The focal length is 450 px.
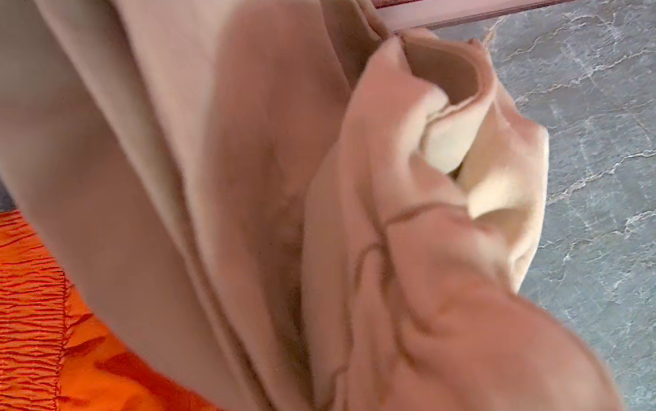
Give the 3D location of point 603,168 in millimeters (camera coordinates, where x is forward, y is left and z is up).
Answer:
(310, -202, 25)

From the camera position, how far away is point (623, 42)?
0.323 metres

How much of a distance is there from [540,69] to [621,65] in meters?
0.062

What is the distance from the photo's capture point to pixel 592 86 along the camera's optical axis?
0.320 m

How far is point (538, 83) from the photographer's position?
32.5 cm

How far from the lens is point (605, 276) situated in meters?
0.298

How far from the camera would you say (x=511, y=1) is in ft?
1.104

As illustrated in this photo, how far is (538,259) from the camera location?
305mm

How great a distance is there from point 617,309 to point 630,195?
0.077 meters

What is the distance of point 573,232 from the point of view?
30.5 cm

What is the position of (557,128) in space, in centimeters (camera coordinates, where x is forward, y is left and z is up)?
(31.8, -17.0, 5.3)

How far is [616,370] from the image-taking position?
28.8 cm

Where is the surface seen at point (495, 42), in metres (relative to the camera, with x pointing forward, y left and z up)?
(0.332, -0.128, 0.115)

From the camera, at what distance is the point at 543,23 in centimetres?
33.1

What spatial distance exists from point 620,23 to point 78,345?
0.430 m
